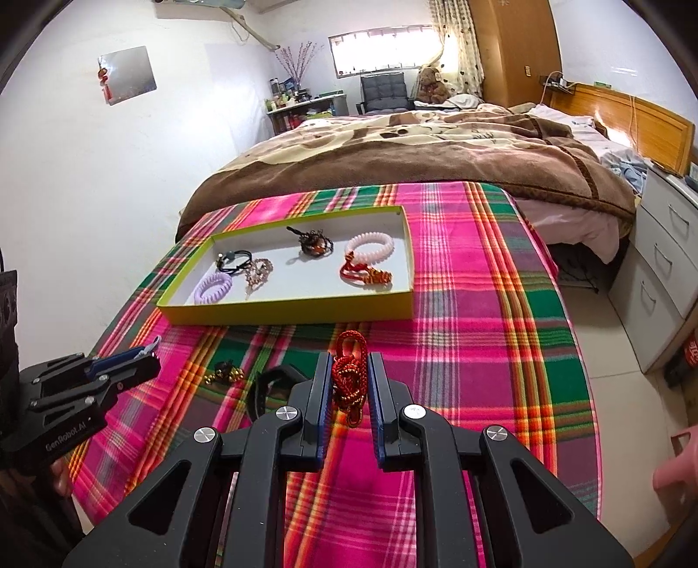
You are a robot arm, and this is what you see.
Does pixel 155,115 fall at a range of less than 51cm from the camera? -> no
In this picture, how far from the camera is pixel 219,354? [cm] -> around 22.9cm
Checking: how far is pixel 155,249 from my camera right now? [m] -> around 1.306m
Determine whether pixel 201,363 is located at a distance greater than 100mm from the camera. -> yes
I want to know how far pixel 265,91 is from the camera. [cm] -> around 210.8cm
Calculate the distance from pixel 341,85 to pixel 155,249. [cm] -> around 243.5cm
